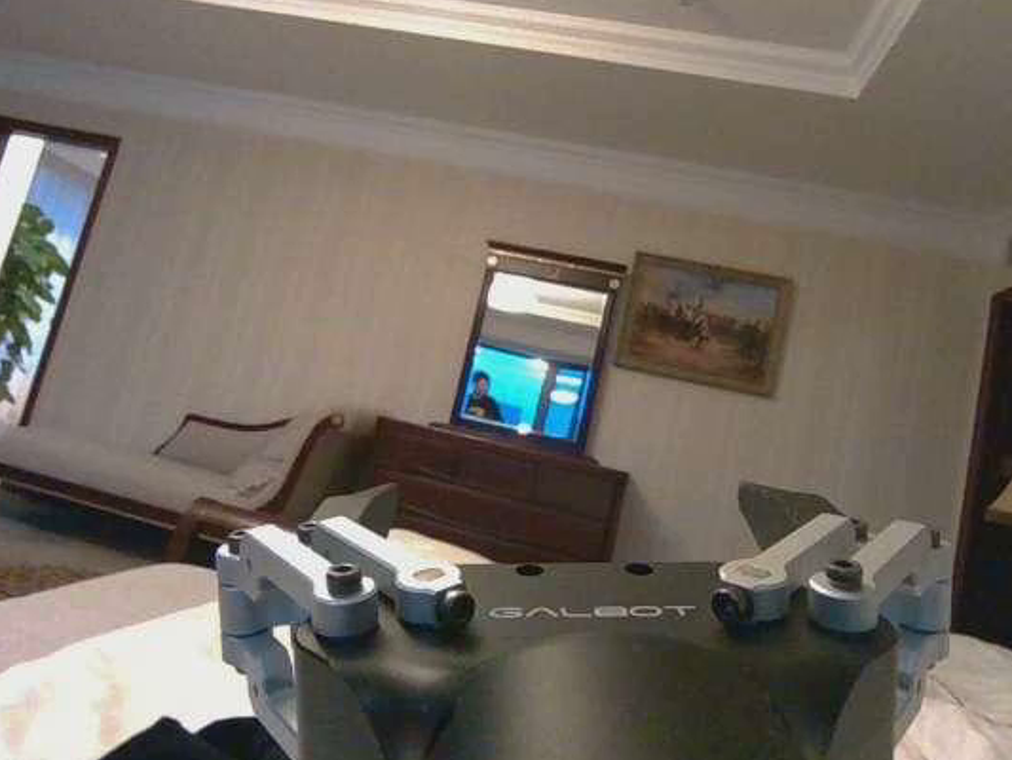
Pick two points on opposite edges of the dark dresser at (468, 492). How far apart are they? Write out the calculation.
True size ~ 110.3 cm
Endpoints: (370, 471), (616, 526)
Apparent size = sqrt((616 - 370)**2 + (526 - 471)**2) = 252 px
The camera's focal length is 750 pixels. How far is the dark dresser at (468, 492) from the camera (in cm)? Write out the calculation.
Depth = focal length * true size / apparent size = 750 * 110.3 / 252 = 328.3 cm
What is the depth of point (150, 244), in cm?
415.3
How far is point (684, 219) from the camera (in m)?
3.828
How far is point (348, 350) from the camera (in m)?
3.911
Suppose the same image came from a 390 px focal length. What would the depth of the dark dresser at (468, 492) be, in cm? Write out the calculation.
Depth = focal length * true size / apparent size = 390 * 110.3 / 252 = 170.7 cm
